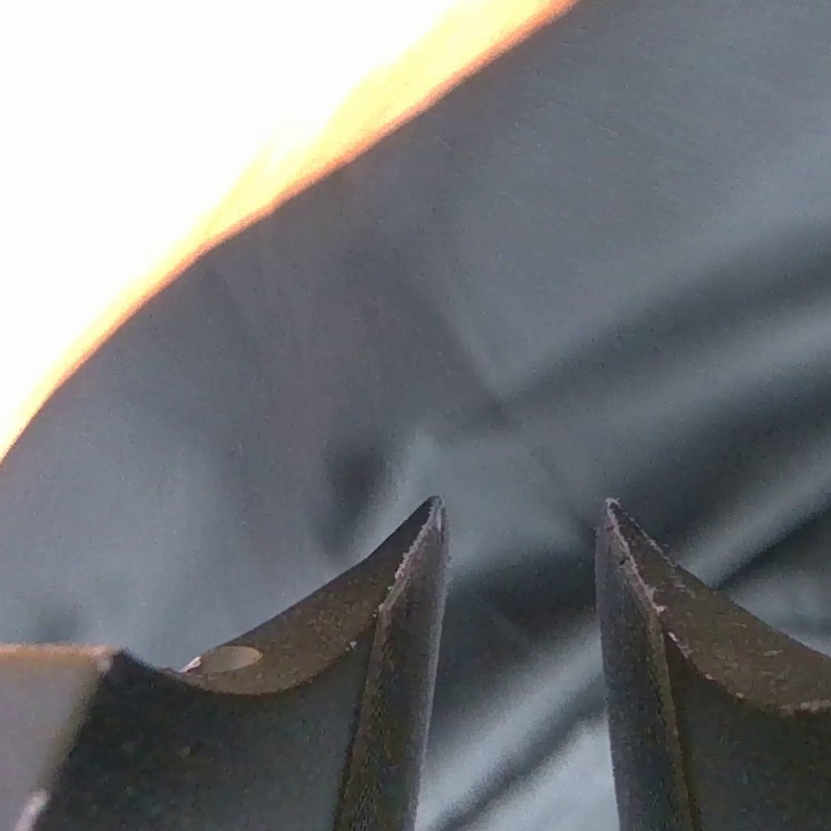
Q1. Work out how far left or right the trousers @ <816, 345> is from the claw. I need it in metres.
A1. 0.07 metres to the right

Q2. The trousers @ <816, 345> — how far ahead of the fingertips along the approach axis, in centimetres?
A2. 5 centimetres

